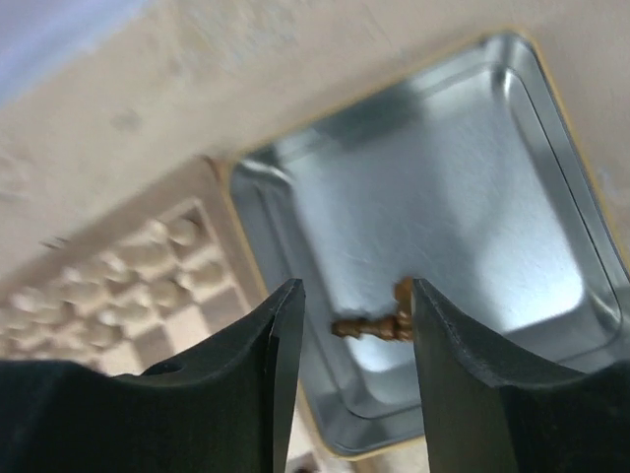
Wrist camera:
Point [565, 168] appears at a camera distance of 23.0cm.
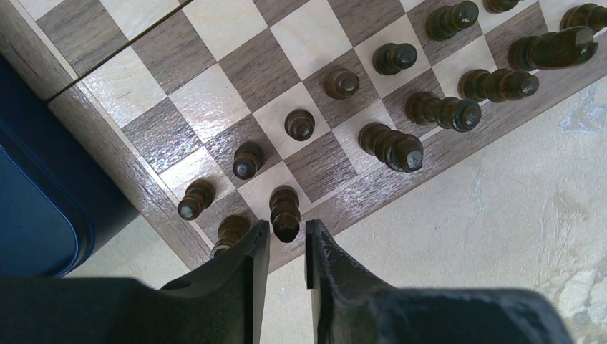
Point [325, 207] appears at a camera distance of 17.7cm.
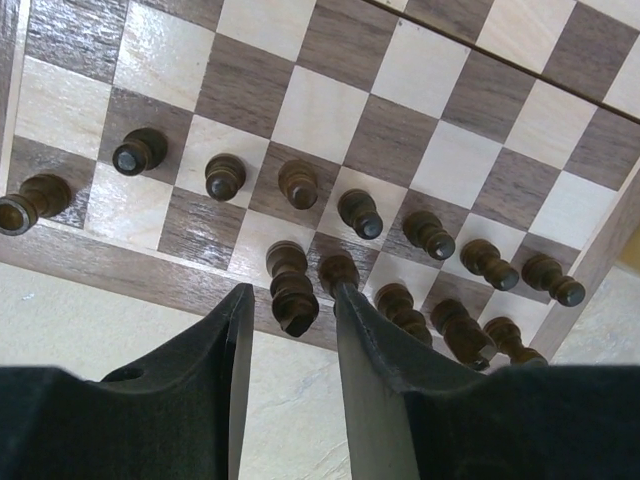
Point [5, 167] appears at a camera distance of 16.1cm.
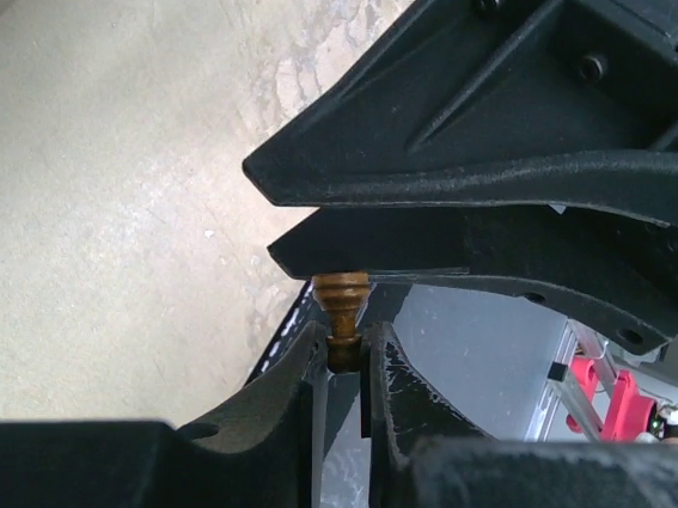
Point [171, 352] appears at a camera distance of 35.7cm.
